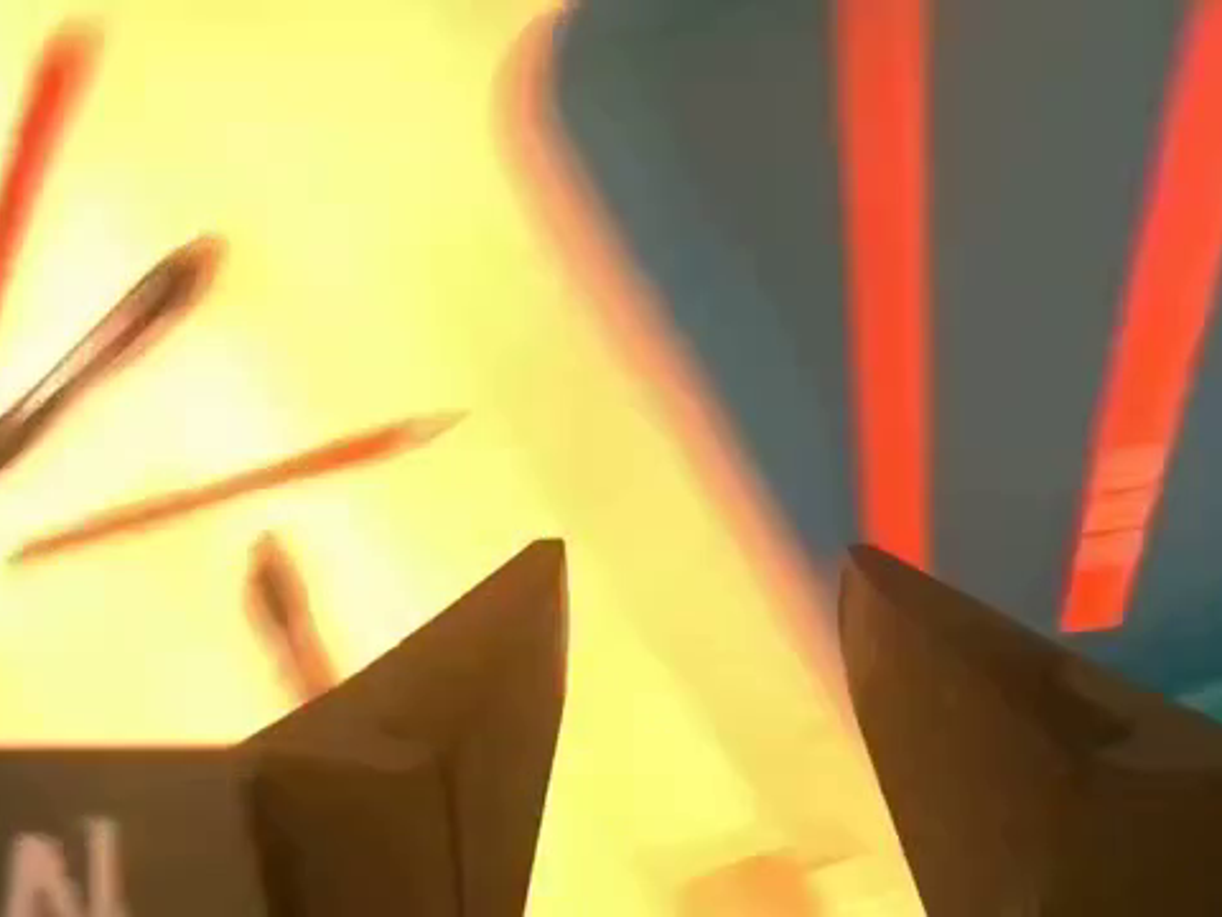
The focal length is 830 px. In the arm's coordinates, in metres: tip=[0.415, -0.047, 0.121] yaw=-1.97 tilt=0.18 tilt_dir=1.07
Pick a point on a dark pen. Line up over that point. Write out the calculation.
Dark pen: pixel (171, 284)
Where the gripper would land: (752, 366)
Offset right in the picture ≈ -0.171 m
Offset up in the picture ≈ 0.020 m
Picture right, in the arm's axes = (cos(yaw), sin(yaw)) = (cos(-1.97), sin(-1.97)) = (-0.389, -0.921)
Picture up, in the arm's axes = (-sin(yaw), cos(yaw)) = (0.921, -0.389)
Move = offset right × picture right + offset up × picture up = -0.171 × (-0.389, -0.921) + 0.020 × (0.921, -0.389) = (0.085, 0.150) m
New position = tip + move = (0.415, -0.047) + (0.085, 0.150) = (0.500, 0.103) m
Distance to move = √(0.085² + 0.150²) = 0.172 m
Lined up before moving (within 0.02 m)? 0.172 ≥ 0.02, so no
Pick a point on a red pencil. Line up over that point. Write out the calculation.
Red pencil: pixel (70, 52)
Where the gripper would land: (752, 366)
Offset right in the picture ≈ -0.188 m
Offset up in the picture ≈ 0.082 m
Picture right, in the arm's axes = (cos(yaw), sin(yaw)) = (cos(-1.97), sin(-1.97)) = (-0.389, -0.921)
Picture up, in the arm's axes = (-sin(yaw), cos(yaw)) = (0.921, -0.389)
Move = offset right × picture right + offset up × picture up = -0.188 × (-0.389, -0.921) + 0.082 × (0.921, -0.389) = (0.149, 0.141) m
New position = tip + move = (0.415, -0.047) + (0.149, 0.141) = (0.564, 0.094) m
Distance to move = √(0.149² + 0.141²) = 0.205 m
Lined up before moving (within 0.02 m)? 0.205 ≥ 0.02, so no
